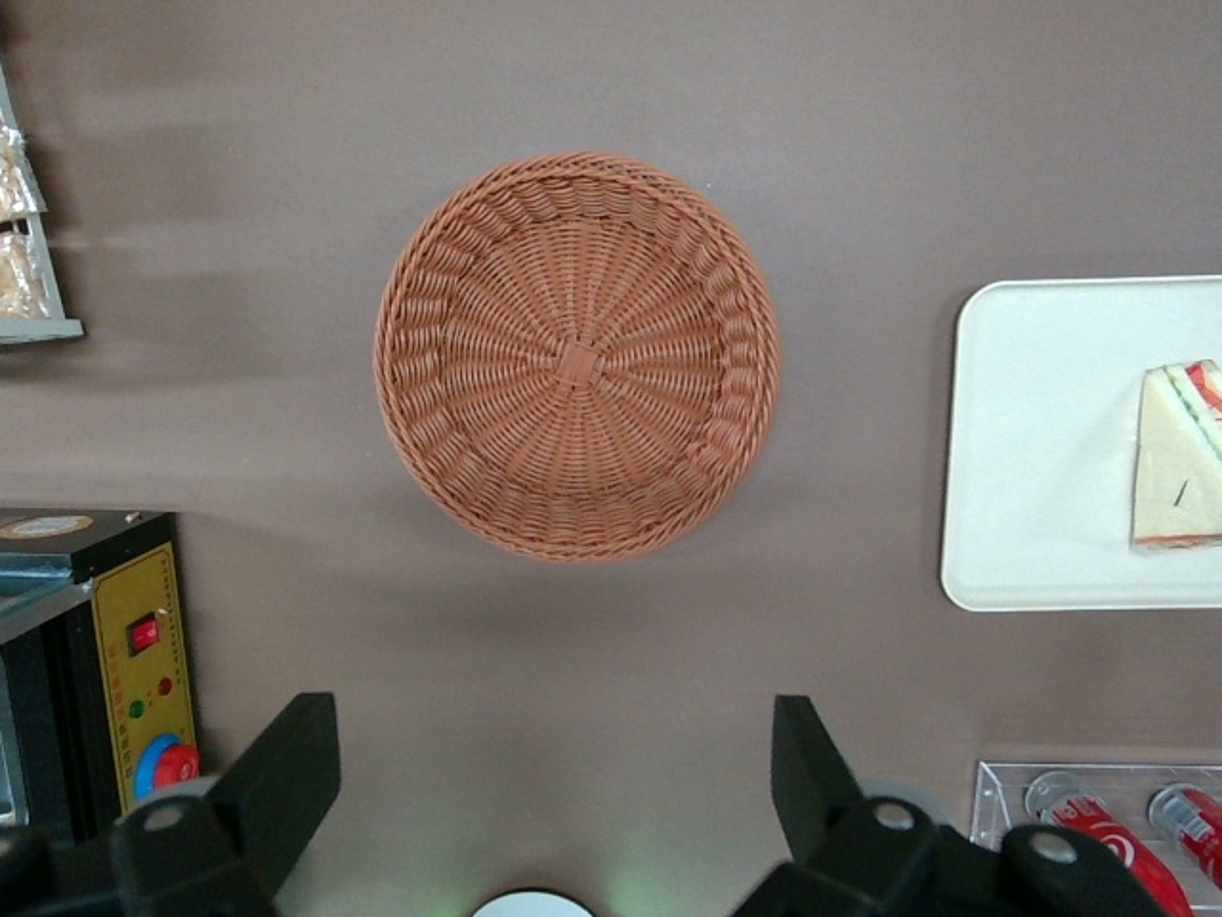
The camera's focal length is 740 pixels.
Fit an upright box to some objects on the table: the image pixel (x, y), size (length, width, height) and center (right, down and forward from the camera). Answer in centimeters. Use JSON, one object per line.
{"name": "round wicker basket", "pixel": [577, 356], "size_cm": [28.3, 28.1, 5.9], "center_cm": [-2.6, -7.0, 56.0]}

